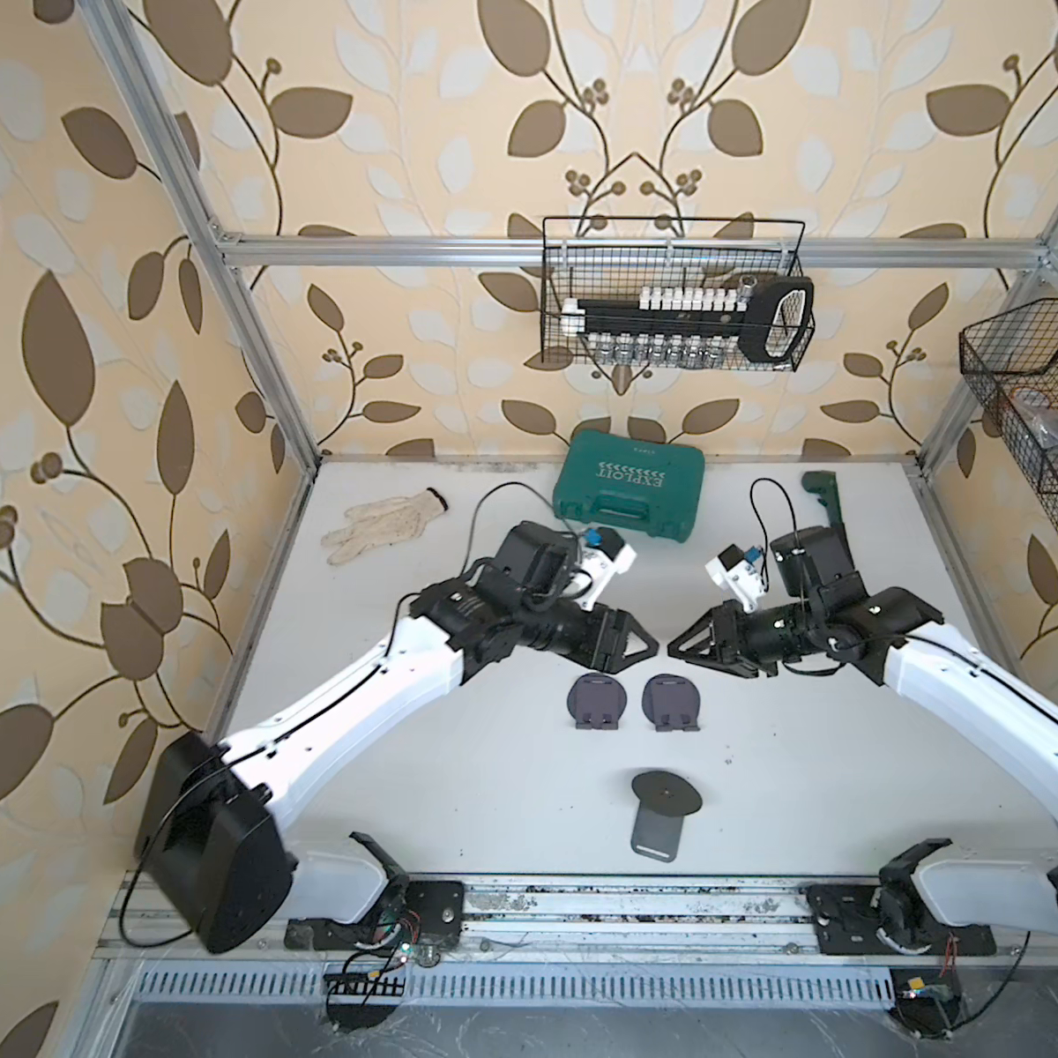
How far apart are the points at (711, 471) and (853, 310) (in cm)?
35.5
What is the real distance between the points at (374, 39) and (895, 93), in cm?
62.5
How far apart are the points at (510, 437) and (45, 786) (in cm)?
82.4
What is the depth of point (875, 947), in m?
0.732
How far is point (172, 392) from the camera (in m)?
0.866
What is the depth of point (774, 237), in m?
0.920
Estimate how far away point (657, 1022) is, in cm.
69.6
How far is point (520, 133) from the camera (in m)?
0.828
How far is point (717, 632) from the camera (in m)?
0.702
